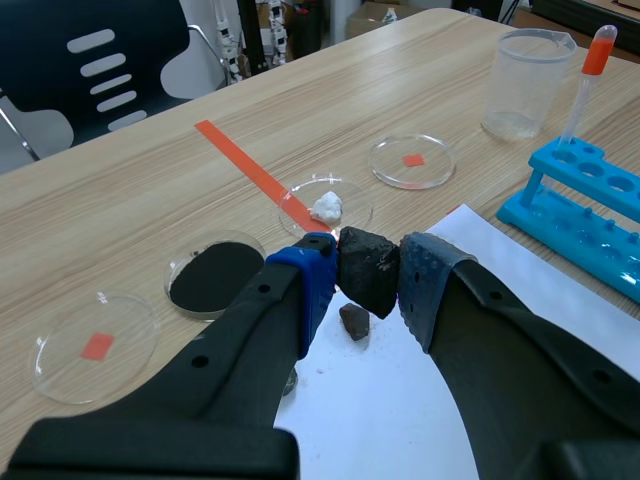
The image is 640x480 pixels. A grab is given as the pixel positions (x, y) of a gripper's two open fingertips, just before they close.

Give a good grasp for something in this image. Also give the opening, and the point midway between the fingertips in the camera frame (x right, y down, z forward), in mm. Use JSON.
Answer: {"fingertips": [[310, 202], [351, 220]], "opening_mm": 47, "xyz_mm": [6, -34, 378]}

